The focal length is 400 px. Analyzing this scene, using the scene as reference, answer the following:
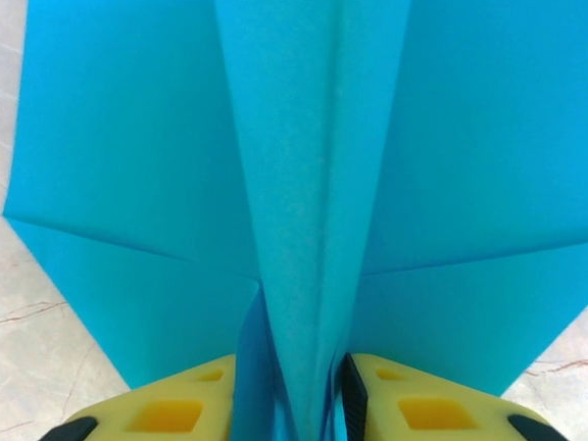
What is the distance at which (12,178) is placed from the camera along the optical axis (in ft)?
0.27

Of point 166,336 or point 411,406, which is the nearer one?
point 411,406

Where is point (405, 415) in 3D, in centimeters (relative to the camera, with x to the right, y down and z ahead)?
(2.0, 3.4, 7.0)

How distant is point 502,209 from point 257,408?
0.07 metres

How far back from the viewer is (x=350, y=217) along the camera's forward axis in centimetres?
8.2

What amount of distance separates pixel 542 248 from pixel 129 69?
9.3cm

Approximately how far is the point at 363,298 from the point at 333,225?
1.9 cm

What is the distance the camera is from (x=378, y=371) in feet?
0.26

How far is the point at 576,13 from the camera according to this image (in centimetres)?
7.5

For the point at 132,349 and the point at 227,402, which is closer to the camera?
the point at 227,402

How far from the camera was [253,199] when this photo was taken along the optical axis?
0.271ft

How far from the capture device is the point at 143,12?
75mm

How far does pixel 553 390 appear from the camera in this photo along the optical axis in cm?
9.6

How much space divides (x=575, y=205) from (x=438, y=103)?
1.45 inches

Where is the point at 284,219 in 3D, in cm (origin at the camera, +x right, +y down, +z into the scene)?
(-0.2, 0.0, 8.1)

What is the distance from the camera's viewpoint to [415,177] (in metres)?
0.08

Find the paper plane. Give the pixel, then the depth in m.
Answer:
(319, 160), 0.078 m
